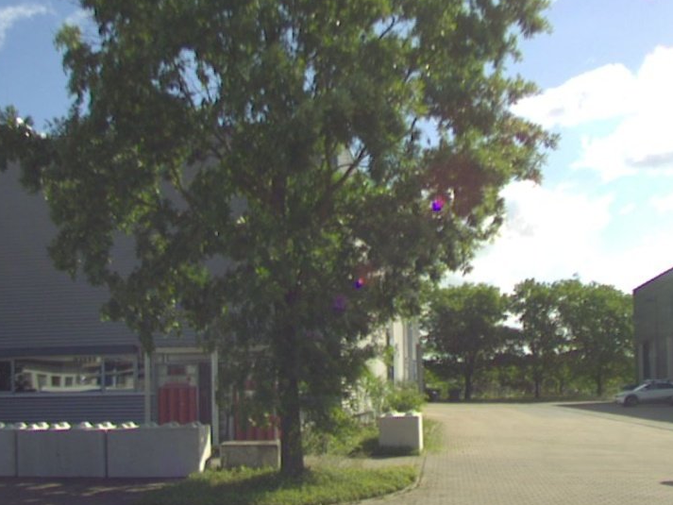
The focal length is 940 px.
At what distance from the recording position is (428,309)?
41.8ft

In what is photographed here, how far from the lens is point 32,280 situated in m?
27.3

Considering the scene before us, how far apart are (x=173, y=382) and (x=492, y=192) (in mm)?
10491

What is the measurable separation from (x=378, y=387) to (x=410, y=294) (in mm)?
2088

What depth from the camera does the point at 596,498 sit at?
12.2 meters

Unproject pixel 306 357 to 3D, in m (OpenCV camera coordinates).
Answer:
(-0.45, 1.47, 13.45)

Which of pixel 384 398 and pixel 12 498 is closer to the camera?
pixel 12 498

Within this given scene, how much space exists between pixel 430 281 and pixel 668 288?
68568 mm

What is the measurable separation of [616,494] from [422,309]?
140 inches

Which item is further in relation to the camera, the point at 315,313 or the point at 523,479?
the point at 523,479

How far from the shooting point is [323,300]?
40.5ft

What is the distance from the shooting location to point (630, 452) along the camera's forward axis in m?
20.1

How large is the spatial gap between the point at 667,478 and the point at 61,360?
59.2 ft

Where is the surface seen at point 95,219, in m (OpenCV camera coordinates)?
(-3.30, -0.44, 12.78)

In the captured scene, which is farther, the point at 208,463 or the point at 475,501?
the point at 208,463

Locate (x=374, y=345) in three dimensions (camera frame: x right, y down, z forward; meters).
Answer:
(0.51, 1.29, 13.33)

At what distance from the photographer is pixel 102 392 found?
2673cm

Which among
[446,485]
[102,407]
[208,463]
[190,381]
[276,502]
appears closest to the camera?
[276,502]

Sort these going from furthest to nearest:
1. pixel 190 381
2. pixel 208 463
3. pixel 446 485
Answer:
pixel 190 381 → pixel 208 463 → pixel 446 485

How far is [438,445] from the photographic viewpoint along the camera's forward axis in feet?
71.6

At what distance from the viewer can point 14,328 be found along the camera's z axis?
27.2 meters

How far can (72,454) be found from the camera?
600 inches

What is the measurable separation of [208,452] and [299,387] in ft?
7.83
